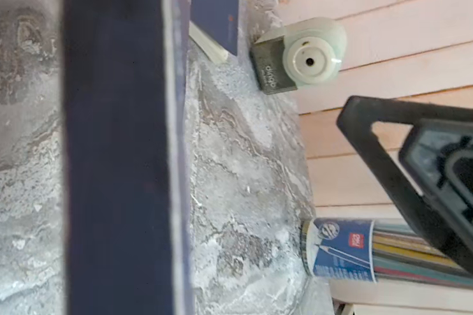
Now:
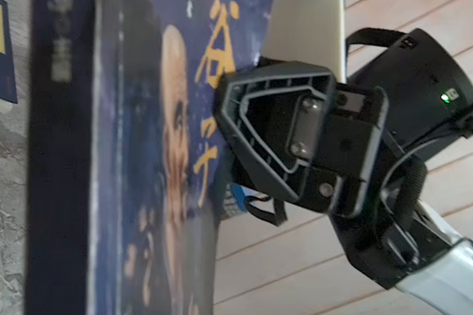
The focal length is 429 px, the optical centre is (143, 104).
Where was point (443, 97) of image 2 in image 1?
moved
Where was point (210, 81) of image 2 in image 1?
moved
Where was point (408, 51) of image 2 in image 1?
moved
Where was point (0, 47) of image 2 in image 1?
out of view
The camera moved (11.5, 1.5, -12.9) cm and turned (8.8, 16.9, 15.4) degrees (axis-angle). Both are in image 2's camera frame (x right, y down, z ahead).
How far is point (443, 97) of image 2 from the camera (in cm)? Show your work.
Same point in image 1: it moved, so can't triangulate
Depth ≈ 26.7 cm
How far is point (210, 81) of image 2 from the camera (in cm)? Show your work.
Same point in image 1: it moved, so can't triangulate
Depth ≈ 16.3 cm
